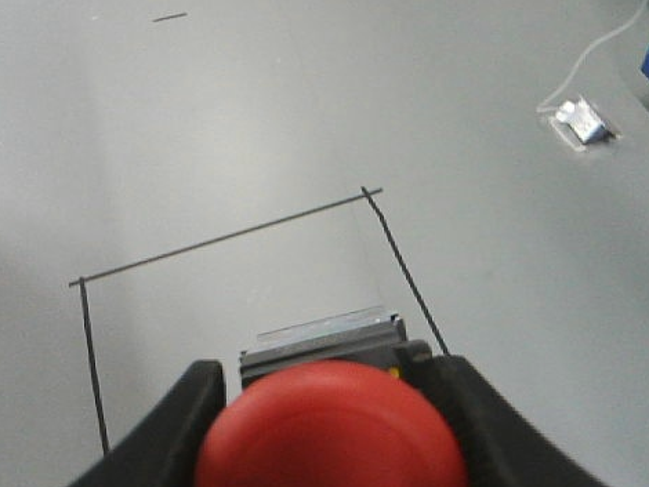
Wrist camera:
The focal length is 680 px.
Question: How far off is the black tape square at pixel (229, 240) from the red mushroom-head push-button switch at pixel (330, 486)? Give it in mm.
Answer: ~1647 mm

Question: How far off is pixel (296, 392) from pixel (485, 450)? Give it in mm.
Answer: ~28 mm

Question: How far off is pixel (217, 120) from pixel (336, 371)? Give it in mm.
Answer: ~1969 mm

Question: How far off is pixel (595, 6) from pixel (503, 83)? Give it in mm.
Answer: ~337 mm

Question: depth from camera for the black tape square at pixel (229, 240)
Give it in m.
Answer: ~1.725 m

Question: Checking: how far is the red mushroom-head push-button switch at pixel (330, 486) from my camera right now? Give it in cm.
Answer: ~9.6 cm

